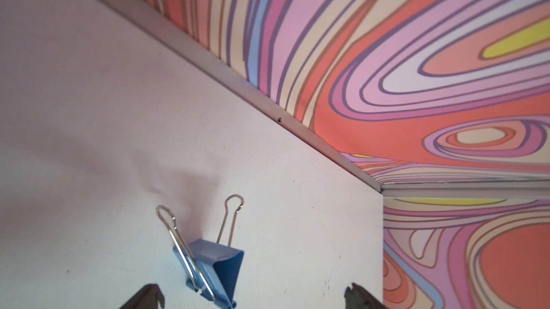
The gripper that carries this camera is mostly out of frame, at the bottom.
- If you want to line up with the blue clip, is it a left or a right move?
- left
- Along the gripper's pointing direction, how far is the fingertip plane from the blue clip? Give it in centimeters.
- about 2.9 centimeters
